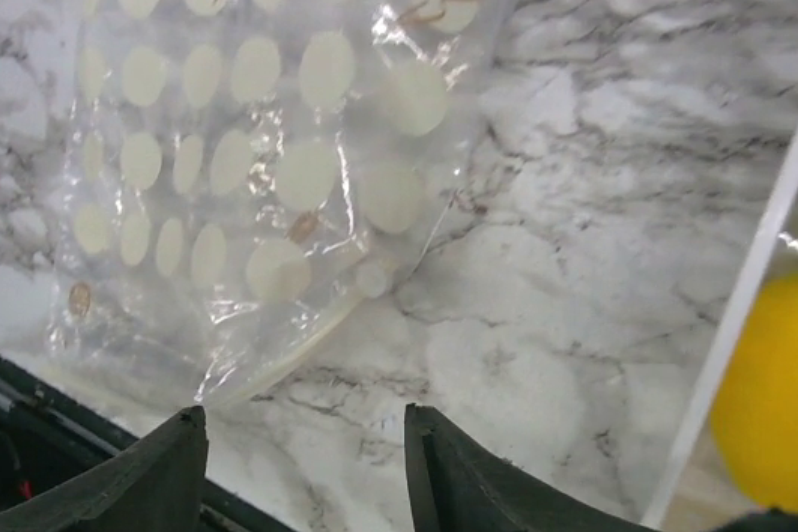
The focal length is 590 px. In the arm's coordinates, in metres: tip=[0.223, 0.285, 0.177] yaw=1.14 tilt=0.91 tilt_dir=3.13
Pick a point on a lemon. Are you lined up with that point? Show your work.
Lemon: at (758, 414)
Where the gripper would land, going straight down: (473, 362)
Error right in the image ≈ 0.108 m
Error up in the image ≈ -0.008 m
Image right, in the arm's axes = (cos(yaw), sin(yaw)) = (cos(1.14), sin(1.14)) = (0.418, 0.909)
Image up, in the arm's axes = (-sin(yaw), cos(yaw)) = (-0.909, 0.418)
Move = error right × image right + error up × image up = 0.108 × (0.418, 0.909) + (-0.008) × (-0.909, 0.418) = (0.052, 0.095) m
New position = tip + move = (0.223, 0.285) + (0.052, 0.095) = (0.275, 0.380) m
Distance to move = √(0.052² + 0.095²) = 0.108 m
Lined up (within 0.02 m)? 0.108 ≥ 0.02, so no
